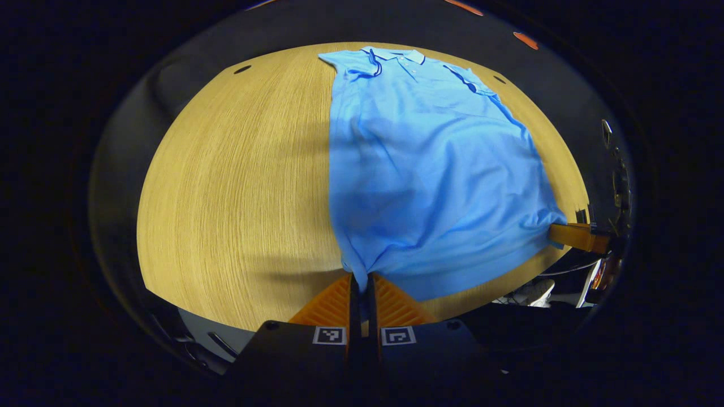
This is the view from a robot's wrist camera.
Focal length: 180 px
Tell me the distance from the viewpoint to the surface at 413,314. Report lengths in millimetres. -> approx. 84 mm
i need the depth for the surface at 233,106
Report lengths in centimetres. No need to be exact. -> approx. 20 cm
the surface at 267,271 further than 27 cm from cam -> no
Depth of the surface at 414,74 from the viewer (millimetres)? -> approx. 245 mm
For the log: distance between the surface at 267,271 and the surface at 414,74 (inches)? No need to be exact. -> approx. 16 in
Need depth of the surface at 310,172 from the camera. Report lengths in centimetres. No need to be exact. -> approx. 17 cm
